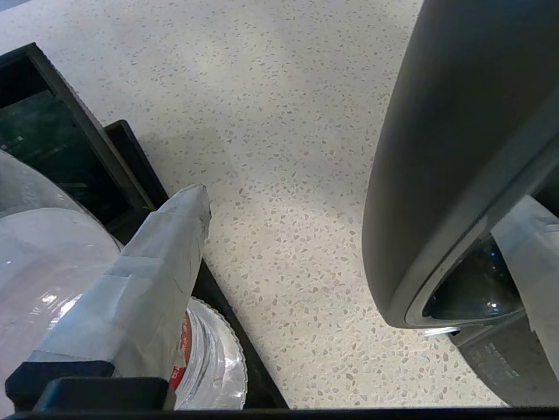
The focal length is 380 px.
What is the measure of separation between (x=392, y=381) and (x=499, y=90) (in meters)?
0.184

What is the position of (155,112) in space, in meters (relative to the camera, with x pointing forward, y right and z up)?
(0.329, -0.103, 0.082)

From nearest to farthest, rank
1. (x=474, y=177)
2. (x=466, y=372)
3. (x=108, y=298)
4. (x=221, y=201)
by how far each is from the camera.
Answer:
(x=474, y=177), (x=108, y=298), (x=466, y=372), (x=221, y=201)

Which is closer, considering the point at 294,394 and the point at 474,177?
the point at 474,177

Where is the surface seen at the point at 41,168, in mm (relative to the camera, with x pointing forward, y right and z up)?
(213, -126, 22)

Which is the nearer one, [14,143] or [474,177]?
[474,177]

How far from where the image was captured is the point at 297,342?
0.218 m

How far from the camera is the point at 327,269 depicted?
0.239 metres

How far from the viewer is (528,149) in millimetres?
58

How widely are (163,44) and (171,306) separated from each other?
341 mm

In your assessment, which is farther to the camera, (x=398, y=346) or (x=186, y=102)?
(x=186, y=102)

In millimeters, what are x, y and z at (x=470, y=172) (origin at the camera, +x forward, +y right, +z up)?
(67, 36, 7)

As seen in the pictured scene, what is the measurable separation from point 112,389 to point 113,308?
0.021 meters

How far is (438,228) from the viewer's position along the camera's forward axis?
0.079 metres

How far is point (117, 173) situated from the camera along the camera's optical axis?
8.05 inches

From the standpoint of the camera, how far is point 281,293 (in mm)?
234

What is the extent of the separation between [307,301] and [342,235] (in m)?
0.051

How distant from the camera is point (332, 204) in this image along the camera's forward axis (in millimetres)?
262

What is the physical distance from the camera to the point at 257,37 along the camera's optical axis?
14.39 inches

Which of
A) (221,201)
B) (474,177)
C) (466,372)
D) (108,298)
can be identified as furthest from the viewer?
(221,201)

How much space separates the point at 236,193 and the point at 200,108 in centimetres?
9.6

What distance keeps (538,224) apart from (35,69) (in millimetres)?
262

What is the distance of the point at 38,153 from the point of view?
21.1 centimetres
